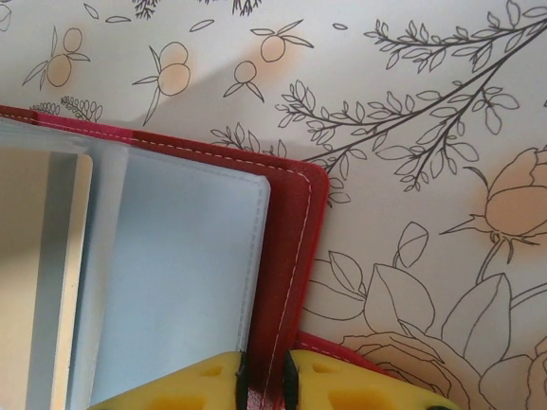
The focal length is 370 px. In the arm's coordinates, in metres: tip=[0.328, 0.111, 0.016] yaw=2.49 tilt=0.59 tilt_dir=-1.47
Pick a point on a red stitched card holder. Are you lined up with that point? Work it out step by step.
Red stitched card holder: pixel (299, 184)
Spot straight below the gripper: (271, 364)
Offset right in the picture ≈ 0.008 m
Offset up in the picture ≈ 0.045 m
Picture right, in the arm's axes = (cos(yaw), sin(yaw)) = (cos(2.49), sin(2.49)) = (-0.795, 0.606)
Picture up, in the arm's axes = (-sin(yaw), cos(yaw)) = (-0.606, -0.795)
Move = offset right × picture right + offset up × picture up = 0.008 × (-0.795, 0.606) + 0.045 × (-0.606, -0.795) = (-0.034, -0.031) m
Target = tip + move = (0.328, 0.111) + (-0.034, -0.031) = (0.294, 0.080) m
Length of the move = √((-0.034)² + (-0.031)²) = 0.046 m
Lined up (within 0.02 m)? 0.046 ≥ 0.02, so no
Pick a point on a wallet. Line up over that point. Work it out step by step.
Wallet: pixel (201, 231)
Spot straight below the gripper: (271, 364)
Offset right in the picture ≈ -0.017 m
Offset up in the picture ≈ 0.034 m
Picture right, in the arm's axes = (cos(yaw), sin(yaw)) = (cos(2.49), sin(2.49)) = (-0.795, 0.606)
Picture up, in the arm's axes = (-sin(yaw), cos(yaw)) = (-0.606, -0.795)
Move = offset right × picture right + offset up × picture up = -0.017 × (-0.795, 0.606) + 0.034 × (-0.606, -0.795) = (-0.007, -0.037) m
Target = tip + move = (0.328, 0.111) + (-0.007, -0.037) = (0.321, 0.074) m
Length of the move = √((-0.007)² + (-0.037)²) = 0.038 m
Lined up to begin with (within 0.02 m)? 0.038 ≥ 0.02, so no
